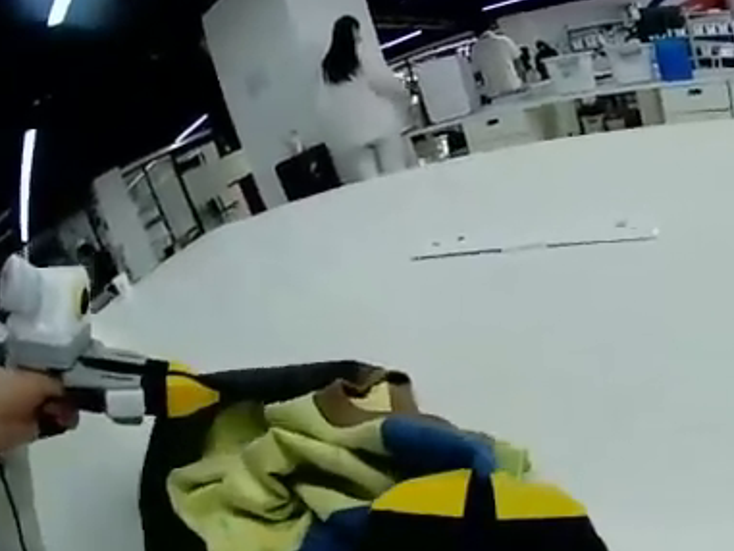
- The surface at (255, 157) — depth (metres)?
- 3.235 m
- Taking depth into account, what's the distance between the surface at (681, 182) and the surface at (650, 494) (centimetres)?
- 46.3 cm
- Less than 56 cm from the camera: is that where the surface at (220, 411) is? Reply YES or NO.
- YES
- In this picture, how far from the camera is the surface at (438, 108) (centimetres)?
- 233.8 cm
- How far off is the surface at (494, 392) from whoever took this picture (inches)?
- 9.9 in
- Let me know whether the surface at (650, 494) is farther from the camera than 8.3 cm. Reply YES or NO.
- YES
